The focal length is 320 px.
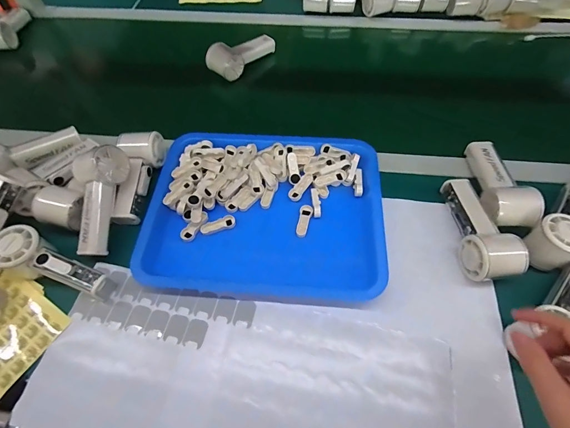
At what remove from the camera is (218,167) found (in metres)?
0.501

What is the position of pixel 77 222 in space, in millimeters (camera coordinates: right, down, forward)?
(-294, 12, 453)

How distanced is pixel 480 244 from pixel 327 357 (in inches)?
9.13

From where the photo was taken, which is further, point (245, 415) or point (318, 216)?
point (318, 216)

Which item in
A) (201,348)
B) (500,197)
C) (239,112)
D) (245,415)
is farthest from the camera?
(239,112)

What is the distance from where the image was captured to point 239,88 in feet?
2.269

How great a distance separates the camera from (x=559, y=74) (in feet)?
3.255

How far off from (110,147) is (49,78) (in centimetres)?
84.7

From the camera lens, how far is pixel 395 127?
2.399 feet

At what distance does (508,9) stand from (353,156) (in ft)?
1.979

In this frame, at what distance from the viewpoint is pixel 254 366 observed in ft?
1.244

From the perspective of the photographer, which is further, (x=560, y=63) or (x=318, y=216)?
(x=560, y=63)

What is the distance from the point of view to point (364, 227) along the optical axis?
1.478 ft

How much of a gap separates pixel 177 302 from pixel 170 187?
0.172 m

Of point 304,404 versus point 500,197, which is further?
point 500,197

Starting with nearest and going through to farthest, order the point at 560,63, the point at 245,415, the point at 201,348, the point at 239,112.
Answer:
the point at 245,415 → the point at 201,348 → the point at 239,112 → the point at 560,63

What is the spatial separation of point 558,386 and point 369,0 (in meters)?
0.815

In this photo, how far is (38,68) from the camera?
94.7cm

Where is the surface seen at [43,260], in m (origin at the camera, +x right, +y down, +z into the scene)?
(-0.311, 0.060, 0.412)

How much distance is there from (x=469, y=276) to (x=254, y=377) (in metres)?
0.299

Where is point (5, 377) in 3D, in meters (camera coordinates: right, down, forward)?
(-0.332, 0.194, 0.380)

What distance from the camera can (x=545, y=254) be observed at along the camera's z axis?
414 mm

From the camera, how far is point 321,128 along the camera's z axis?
0.733 meters
